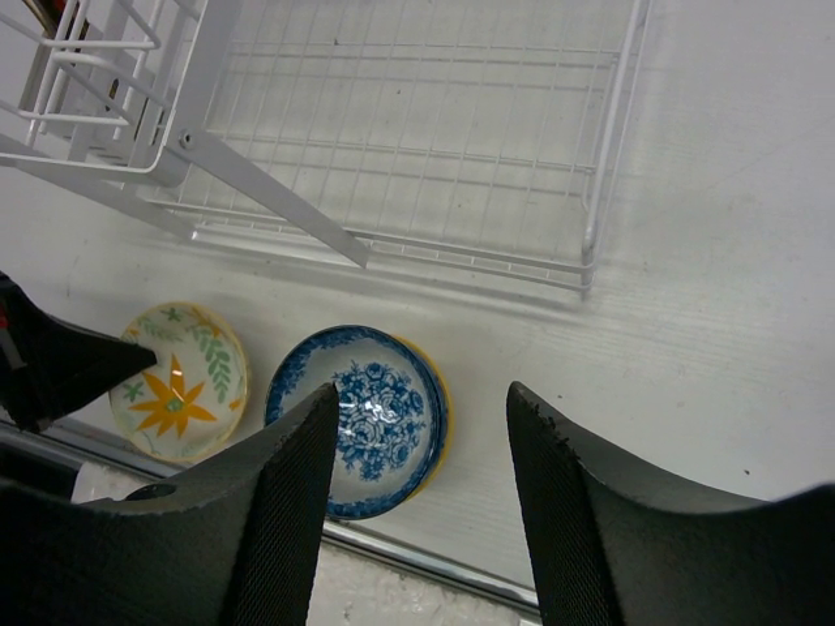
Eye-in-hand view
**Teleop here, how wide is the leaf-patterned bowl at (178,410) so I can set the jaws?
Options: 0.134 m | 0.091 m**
0.091 m

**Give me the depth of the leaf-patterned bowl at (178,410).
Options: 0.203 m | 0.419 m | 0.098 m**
0.419 m

